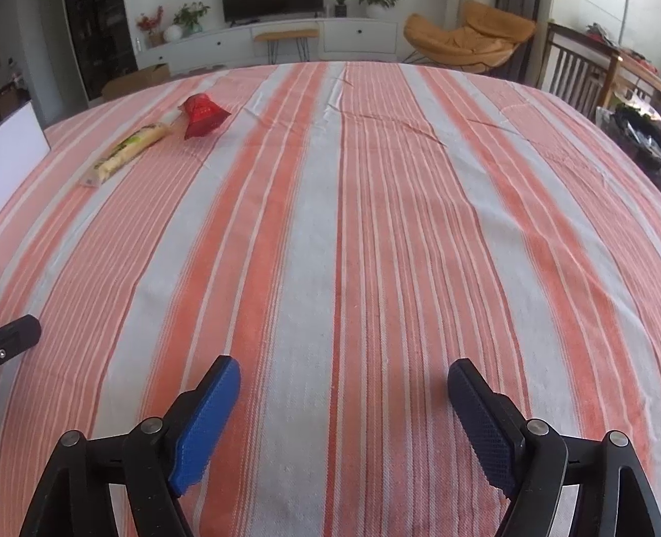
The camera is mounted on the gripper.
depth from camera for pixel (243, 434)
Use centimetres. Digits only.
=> 10.0
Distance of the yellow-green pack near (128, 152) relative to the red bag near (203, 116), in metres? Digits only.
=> 0.083
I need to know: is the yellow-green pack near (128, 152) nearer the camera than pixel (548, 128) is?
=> yes
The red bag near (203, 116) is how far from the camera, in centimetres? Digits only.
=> 22.3
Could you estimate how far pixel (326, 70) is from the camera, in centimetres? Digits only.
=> 37.6
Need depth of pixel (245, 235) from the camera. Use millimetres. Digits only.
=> 164
